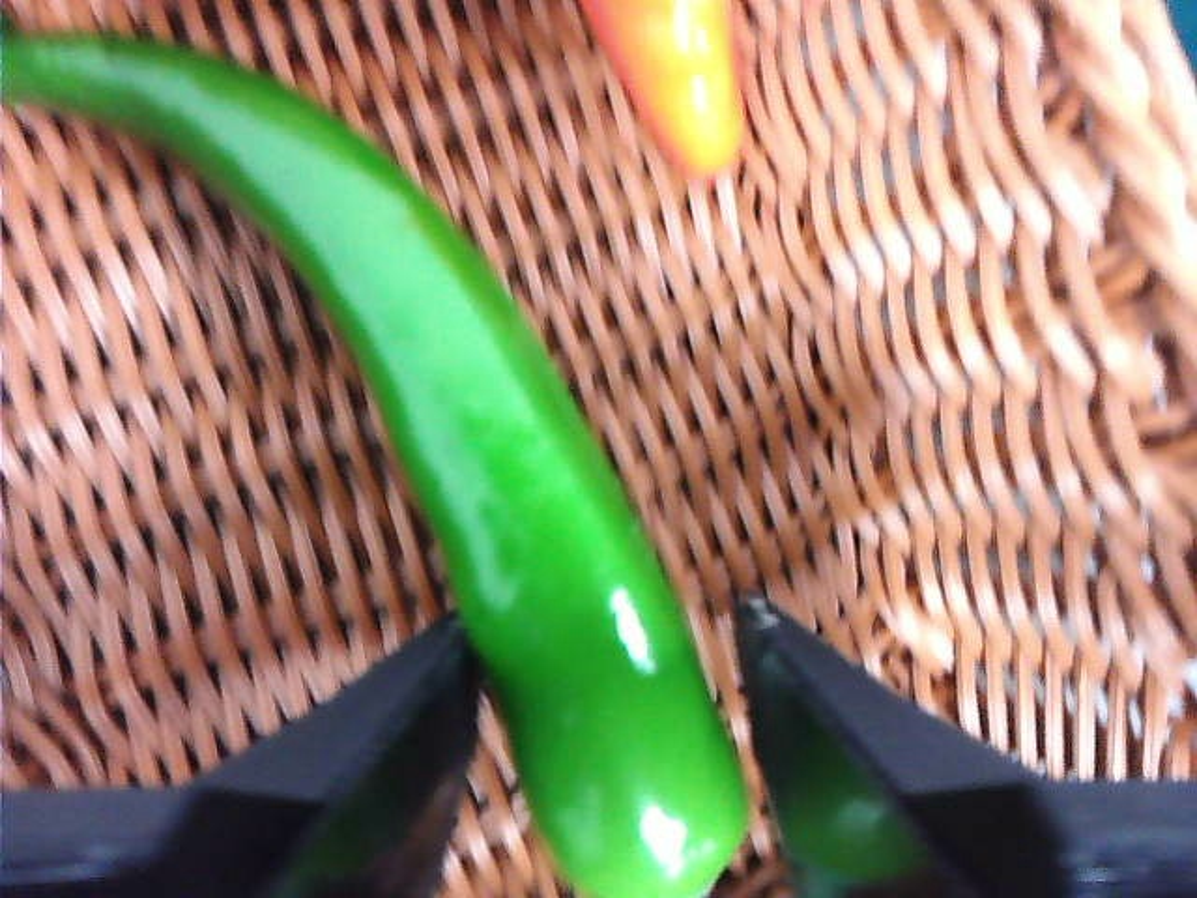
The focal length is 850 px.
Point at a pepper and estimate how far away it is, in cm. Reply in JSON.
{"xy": [575, 622], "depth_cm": 11.5}
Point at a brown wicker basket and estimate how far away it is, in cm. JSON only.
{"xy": [879, 365], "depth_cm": 14.8}
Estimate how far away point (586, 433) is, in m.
0.127
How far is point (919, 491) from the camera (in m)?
0.150
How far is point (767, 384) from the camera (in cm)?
15.8
